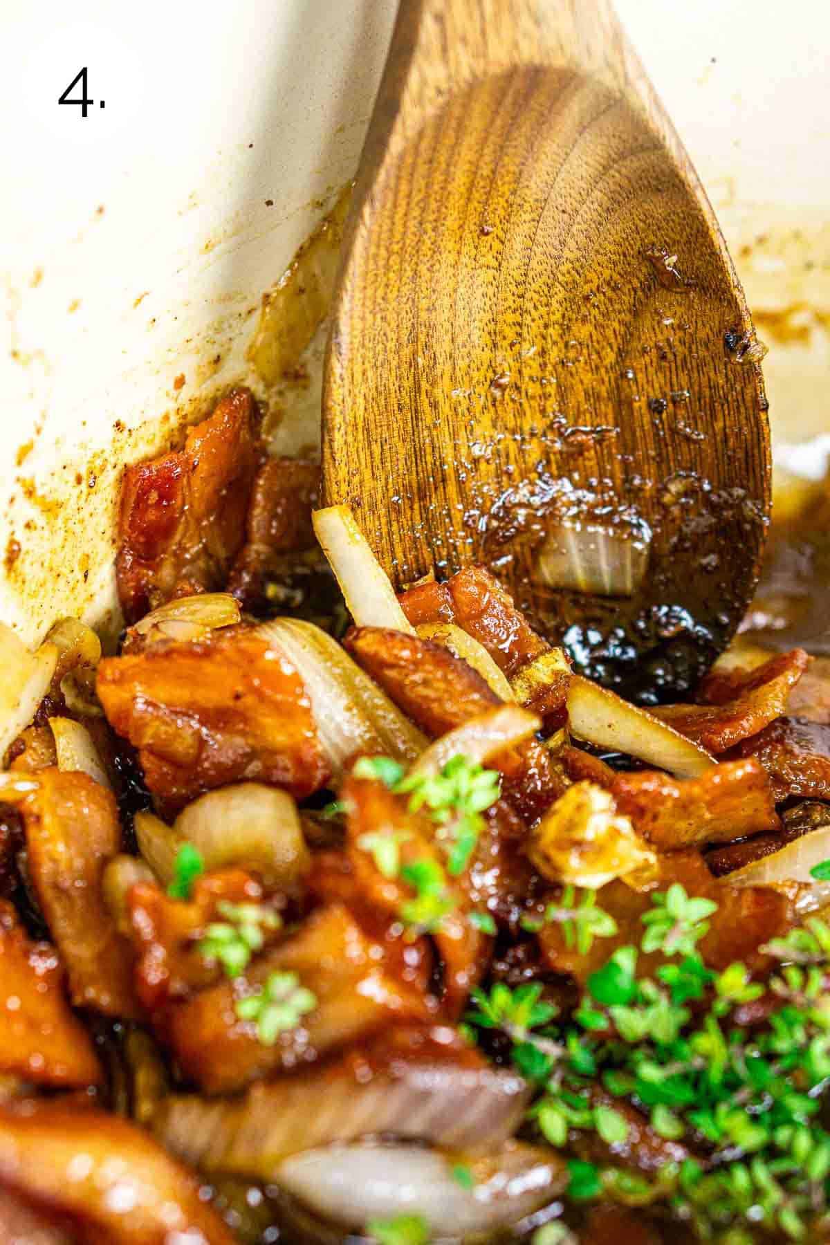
The distance between the lens and the sliced onion at x=342, y=1114 is 19.8 cm.
Relative to the camera, the white onion sliver at x=344, y=697 sits at a depth of 24.2 cm.
In this image, the depth of the glazed meat chunk at x=188, y=510 is roughly 28.5 cm.
Of the spot at pixel x=443, y=546 and the spot at pixel x=412, y=1021, the one nearer the lens is the spot at pixel x=412, y=1021.
In camera coordinates, the spot at pixel x=646, y=340 has a depth of 28.9 cm.
